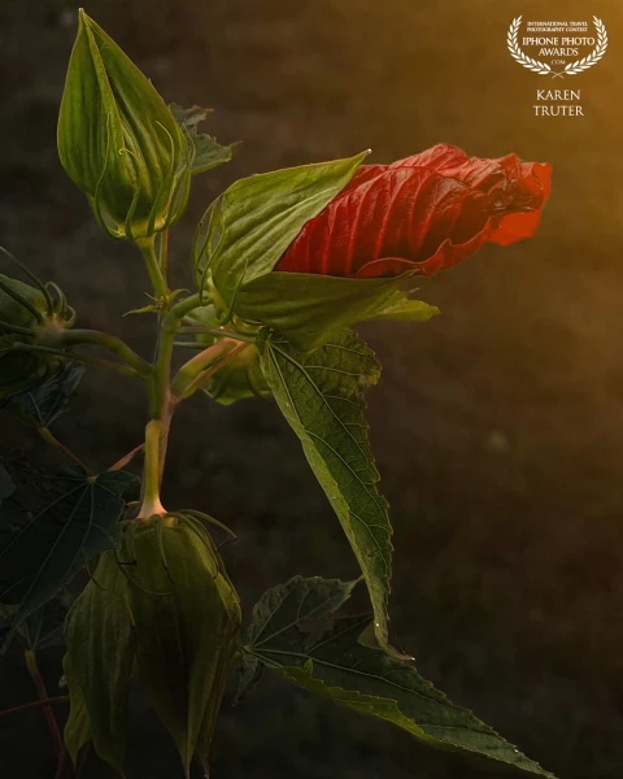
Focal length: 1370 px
Question: Planning a pinch grasp: is the red hibiscus flower located at [419, 214] narrower than the 4.5 cm finger gap? (Y/N)
Answer: Y

Question: Planning a pinch grasp: is the green flower bud located at [153, 636] narrower than the 1.9 cm finger gap? (Y/N)
Answer: N

Question: What's the overall length of the red hibiscus flower located at [419, 214]? Tell me briefly.
Answer: I'd say 7.2 cm.

Question: Range to the plant stem located at [158, 386]? Tell me briefly.
Answer: I'd estimate 39.6 cm.

Question: Grasp planning: width of the plant stem located at [158, 386]? Tell me briefly.
Answer: 0.6 cm wide.

Question: Measure the green flower bud located at [153, 636] for me, longest side. Tell me briefly.
Answer: Somewhere around 7.0 cm.

